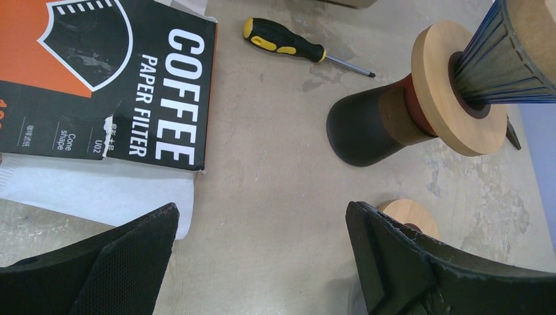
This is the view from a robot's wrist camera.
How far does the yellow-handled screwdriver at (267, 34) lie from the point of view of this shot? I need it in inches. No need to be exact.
12
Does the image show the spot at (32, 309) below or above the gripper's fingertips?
below
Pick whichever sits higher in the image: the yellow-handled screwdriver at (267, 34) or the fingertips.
the yellow-handled screwdriver at (267, 34)
